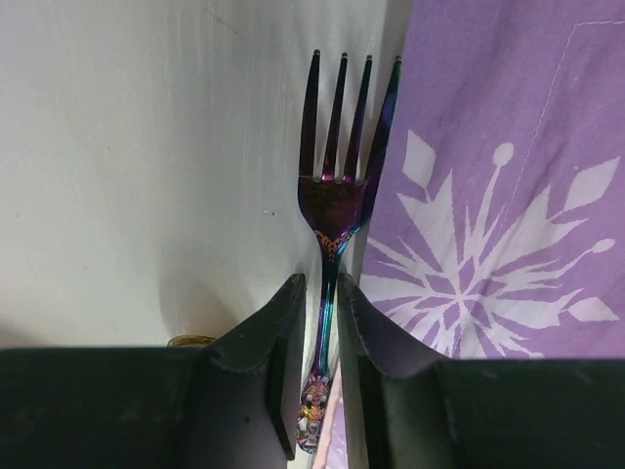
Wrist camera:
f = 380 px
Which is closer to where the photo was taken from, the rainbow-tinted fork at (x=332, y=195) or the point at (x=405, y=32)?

the point at (x=405, y=32)

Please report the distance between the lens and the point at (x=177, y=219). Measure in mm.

135 millimeters

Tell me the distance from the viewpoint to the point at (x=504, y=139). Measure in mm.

115 millimeters

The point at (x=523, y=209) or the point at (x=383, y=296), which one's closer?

the point at (x=523, y=209)

